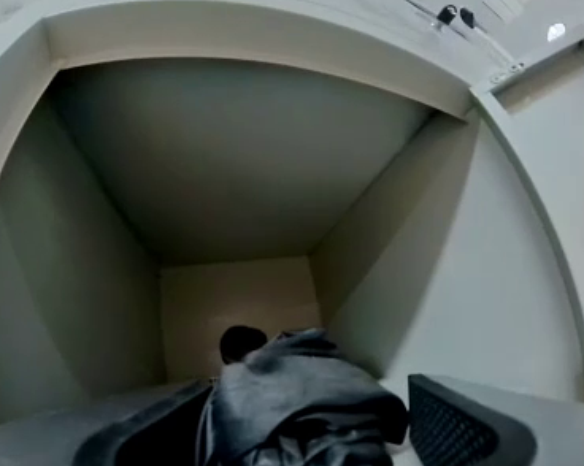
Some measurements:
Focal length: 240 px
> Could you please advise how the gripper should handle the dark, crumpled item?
Take a gentle but secure hold of a thick fold, since it looks soft and could slip or snag.
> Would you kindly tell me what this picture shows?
It shows a dark, crumpled, fabric-like item between two gripper fingers, in front of an open, pale compartment.
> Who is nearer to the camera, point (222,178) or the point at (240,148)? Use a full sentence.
Of point (222,178) and the point at (240,148), the one in front from the camera's view is the point at (240,148).
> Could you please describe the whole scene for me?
The view looks into a deep, box-like compartment with plain, pale walls, partly in shadow. At the bottom of the view, a dark, wrinkled item sits between the gripper's fingers, with a small black shape just beyond it. A brighter area with some small dark and white items can be seen at the top right.
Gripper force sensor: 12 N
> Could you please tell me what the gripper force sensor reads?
It reads 12 N.
